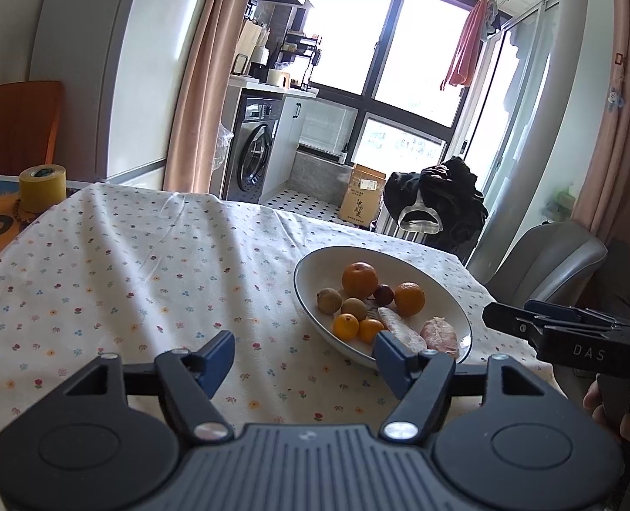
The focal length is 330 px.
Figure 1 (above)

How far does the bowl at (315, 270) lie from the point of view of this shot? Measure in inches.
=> About 14.2in.
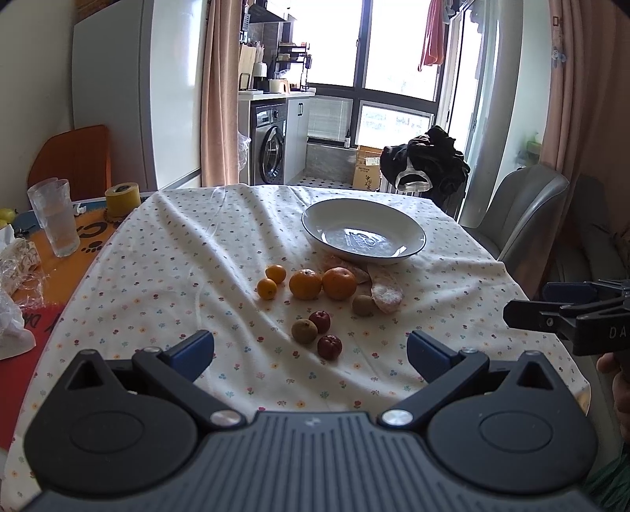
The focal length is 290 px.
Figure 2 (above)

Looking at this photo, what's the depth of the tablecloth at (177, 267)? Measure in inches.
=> 15.4in from the camera.
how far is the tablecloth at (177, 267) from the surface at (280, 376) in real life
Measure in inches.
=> Around 9.0in, point to point.
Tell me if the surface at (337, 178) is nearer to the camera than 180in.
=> yep
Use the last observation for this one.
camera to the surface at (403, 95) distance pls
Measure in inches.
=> I'd say 95.2in.
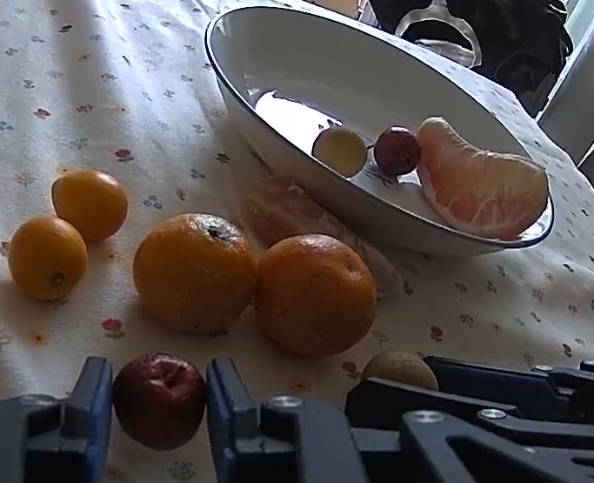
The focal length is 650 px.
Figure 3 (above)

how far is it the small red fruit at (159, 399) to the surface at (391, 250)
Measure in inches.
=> ~7.3in
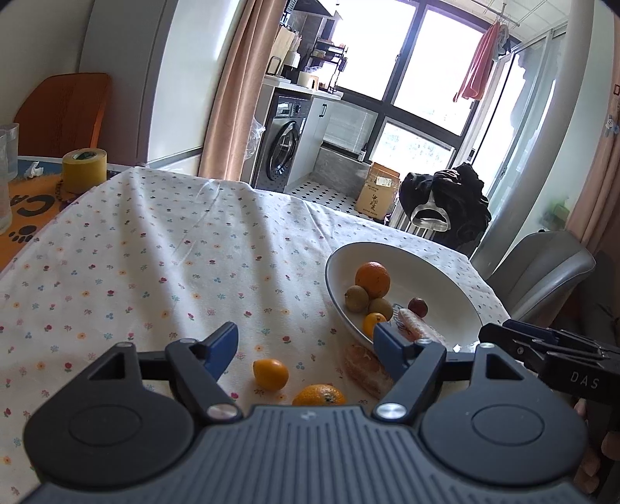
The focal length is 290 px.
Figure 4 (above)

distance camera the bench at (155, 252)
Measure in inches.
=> The depth is 10.7in.
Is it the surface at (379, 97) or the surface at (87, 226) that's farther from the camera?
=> the surface at (379, 97)
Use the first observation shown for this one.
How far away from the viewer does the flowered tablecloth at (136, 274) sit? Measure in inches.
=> I'd estimate 11.5in.
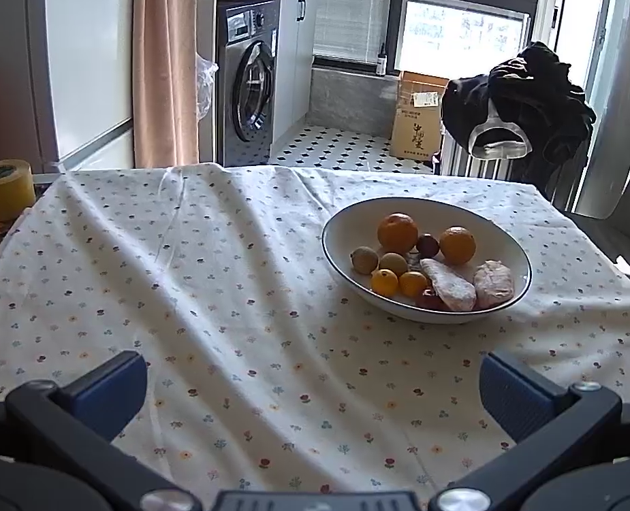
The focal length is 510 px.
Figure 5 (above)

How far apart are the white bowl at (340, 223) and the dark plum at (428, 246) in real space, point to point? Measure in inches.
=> 3.6in
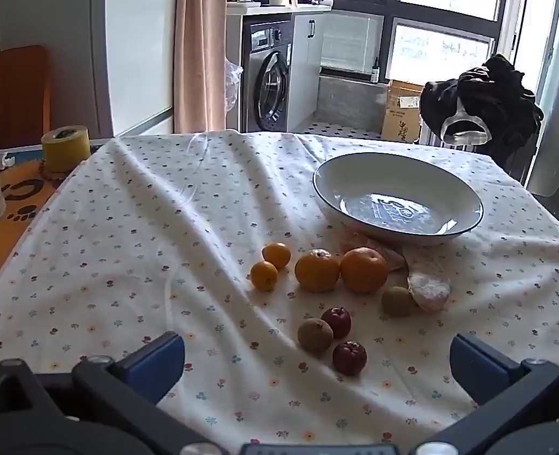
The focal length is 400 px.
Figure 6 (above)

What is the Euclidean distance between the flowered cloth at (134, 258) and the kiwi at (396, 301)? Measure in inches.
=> Approximately 10.0in.
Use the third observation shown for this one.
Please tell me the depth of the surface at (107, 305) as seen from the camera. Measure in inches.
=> It's about 8.0in away.
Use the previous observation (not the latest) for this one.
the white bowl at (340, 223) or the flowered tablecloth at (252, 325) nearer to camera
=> Going with the flowered tablecloth.
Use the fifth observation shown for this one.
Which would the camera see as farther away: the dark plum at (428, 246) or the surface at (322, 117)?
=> I think the surface at (322, 117).
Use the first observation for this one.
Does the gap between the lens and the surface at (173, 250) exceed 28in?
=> nope
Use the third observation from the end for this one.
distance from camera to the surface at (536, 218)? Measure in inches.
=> About 40.2in from the camera.
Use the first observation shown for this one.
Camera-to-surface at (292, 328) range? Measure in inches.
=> It's 12.2in away.
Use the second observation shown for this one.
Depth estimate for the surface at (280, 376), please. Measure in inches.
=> Roughly 10.6in from the viewpoint.
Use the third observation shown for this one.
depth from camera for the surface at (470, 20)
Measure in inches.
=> The camera is 47.7in from the surface at (470, 20).
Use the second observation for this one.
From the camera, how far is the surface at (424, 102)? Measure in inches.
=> 94.1in.
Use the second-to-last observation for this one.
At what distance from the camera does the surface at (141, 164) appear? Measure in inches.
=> It's roughly 53.2in from the lens.
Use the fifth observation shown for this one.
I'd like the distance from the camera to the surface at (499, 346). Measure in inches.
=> I'd estimate 16.6in.
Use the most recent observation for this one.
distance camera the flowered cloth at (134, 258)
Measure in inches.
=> That's 15.2in.
